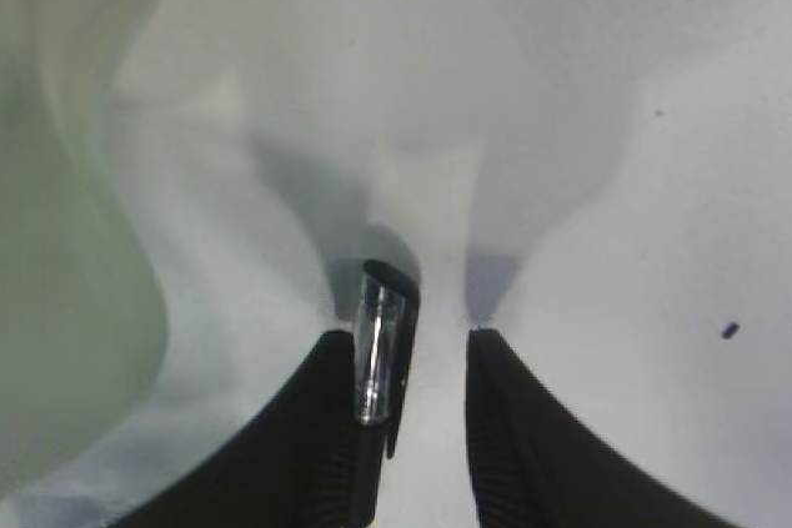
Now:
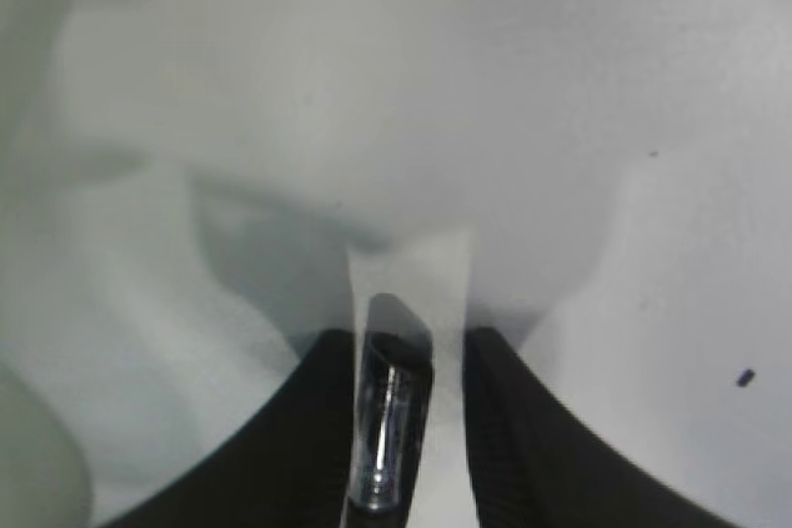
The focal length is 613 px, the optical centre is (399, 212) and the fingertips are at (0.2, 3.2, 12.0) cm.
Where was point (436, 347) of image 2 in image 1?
[426, 279]
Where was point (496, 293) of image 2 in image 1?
[489, 233]
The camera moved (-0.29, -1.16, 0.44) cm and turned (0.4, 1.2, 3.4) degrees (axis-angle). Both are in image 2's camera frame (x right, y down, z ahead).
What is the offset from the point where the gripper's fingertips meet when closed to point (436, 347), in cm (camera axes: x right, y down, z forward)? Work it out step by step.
In image 1: (426, 279)
Lens distortion: small
Corrected for the turn = (426, 279) rotated by (-0.4, -1.2, -3.4) degrees = (417, 282)
Shift in y = 282 − 347 = -65 px
Pixels from centre = 282 − 212 = 70 px
Depth = (focal length × move down − pixels from centre × move ahead) / shift = (613 × (-1.16) − 70 × 0.44) / (-65) = (-711.08 − 30.8) / (-65) = -741.88 / (-65) = 11.4 cm
Right of the camera = (x − centre x) × depth / focal length = (436 − 399) × 11.4 / 613 = 0.7 cm
Down from the camera = (y − centre y) × depth / focal length = (347 − 212) × 11.4 / 613 = 2.5 cm
From the fingertips = (right, down, depth) − fingertips = (0.7, 2.5, 11.4) − (0.2, 3.2, 12.0) = (0.5, -0.7, -0.6) cm
Is that point where the fingertips would close? yes
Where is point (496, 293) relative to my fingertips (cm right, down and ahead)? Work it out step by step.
In image 1: (489, 233)
Lens distortion: small
Corrected for the turn = (489, 233) rotated by (-0.4, -1.2, -3.4) degrees = (477, 232)
Shift in y = 232 − 293 = -61 px
Pixels from centre = 232 − 212 = 20 px
Depth = (focal length × move down − pixels from centre × move ahead) / shift = (613 × (-1.16) − 20 × 0.44) / (-61) = (-711.08 − 8.8) / (-61) = -719.88 / (-61) = 11.8 cm
Right of the camera = (x − centre x) × depth / focal length = (496 − 399) × 11.8 / 613 = 1.9 cm
Down from the camera = (y − centre y) × depth / focal length = (293 − 212) × 11.8 / 613 = 1.6 cm
From the fingertips = (right, down, depth) − fingertips = (1.9, 1.6, 11.8) − (0.2, 3.2, 12.0) = (1.7, -1.6, -0.2) cm
Is that point where the fingertips would close? maybe
